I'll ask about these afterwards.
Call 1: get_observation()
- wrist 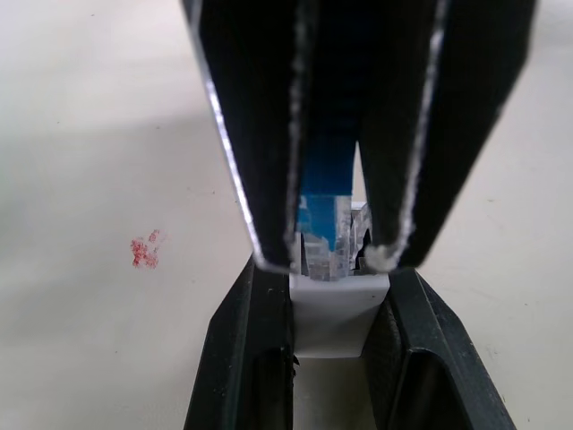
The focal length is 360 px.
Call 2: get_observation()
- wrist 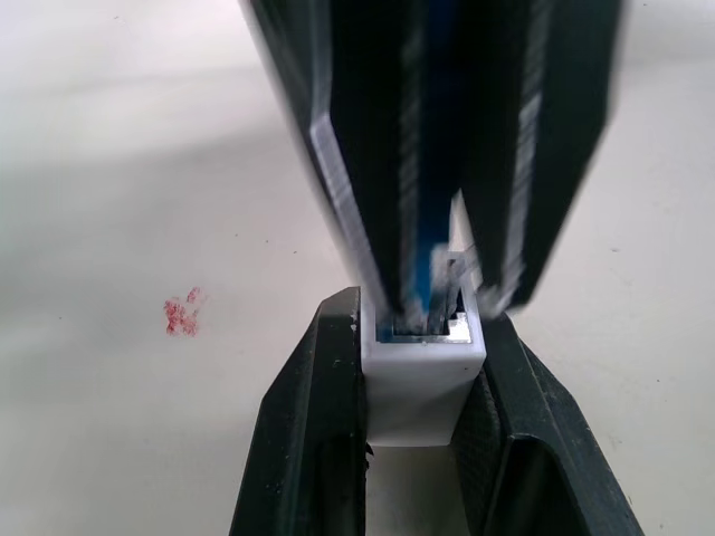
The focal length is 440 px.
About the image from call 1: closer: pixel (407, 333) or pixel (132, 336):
pixel (407, 333)
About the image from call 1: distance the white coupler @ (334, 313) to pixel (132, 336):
6.1 centimeters
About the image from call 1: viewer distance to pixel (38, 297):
10.7 centimeters
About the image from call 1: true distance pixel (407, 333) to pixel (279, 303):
2.3 centimeters
